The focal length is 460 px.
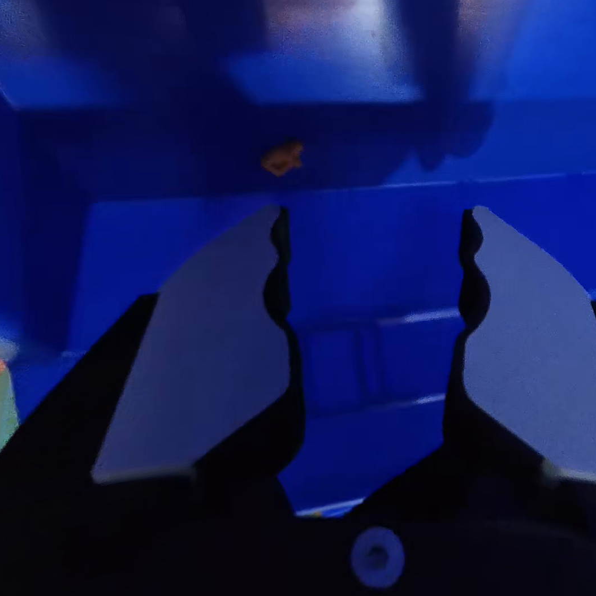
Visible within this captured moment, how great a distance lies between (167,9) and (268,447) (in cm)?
8.6

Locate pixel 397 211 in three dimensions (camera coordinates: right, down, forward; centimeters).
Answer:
(3.7, -3.1, 15.7)

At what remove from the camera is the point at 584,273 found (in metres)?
0.15

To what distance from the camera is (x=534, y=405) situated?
0.07m

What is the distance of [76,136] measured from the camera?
0.419 ft

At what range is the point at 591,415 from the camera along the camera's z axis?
66 millimetres

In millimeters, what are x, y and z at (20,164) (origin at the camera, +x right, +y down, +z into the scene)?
(-66, -34, 123)

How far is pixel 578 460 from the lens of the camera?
6.1 centimetres

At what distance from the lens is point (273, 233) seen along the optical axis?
0.12 m

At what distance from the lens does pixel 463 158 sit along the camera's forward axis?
147 millimetres

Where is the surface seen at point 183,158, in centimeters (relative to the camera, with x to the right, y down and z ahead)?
(-3.2, -4.2, 13.8)

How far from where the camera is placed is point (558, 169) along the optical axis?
0.512ft

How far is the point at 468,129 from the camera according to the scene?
0.13m
